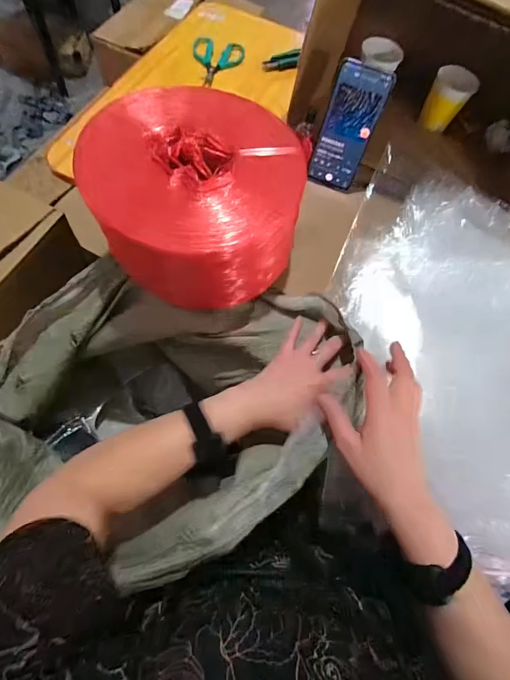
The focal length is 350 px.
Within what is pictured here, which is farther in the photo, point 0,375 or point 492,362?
point 0,375

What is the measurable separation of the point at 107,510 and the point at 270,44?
0.916 meters

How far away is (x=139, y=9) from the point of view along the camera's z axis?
111.8 cm

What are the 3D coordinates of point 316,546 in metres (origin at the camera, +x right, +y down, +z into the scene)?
(0.074, 0.248, 0.426)

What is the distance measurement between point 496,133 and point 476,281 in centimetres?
38.0

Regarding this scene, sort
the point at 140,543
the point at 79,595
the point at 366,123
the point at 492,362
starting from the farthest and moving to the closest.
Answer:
the point at 366,123 → the point at 492,362 → the point at 140,543 → the point at 79,595

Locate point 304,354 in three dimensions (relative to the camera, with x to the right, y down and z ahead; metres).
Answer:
(0.062, 0.018, 0.441)

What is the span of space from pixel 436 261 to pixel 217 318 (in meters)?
0.318

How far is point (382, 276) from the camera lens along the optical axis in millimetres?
486

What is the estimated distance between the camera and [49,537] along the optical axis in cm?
25.3

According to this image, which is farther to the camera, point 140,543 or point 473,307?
point 473,307

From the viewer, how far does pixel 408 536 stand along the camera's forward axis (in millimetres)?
311

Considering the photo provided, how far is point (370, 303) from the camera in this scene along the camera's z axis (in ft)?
1.588

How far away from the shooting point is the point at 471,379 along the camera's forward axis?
45.7cm

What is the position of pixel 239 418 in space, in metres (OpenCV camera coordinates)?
(-0.017, 0.086, 0.390)

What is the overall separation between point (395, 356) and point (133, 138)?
396 mm

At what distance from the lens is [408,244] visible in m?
0.508

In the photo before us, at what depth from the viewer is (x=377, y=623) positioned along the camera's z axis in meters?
0.373

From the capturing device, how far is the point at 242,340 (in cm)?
46.4

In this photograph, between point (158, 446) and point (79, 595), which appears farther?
point (158, 446)

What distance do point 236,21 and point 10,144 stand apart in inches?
46.00

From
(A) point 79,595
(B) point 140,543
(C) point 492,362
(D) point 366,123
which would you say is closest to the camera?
(A) point 79,595

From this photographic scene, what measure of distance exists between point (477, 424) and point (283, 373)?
0.826 feet
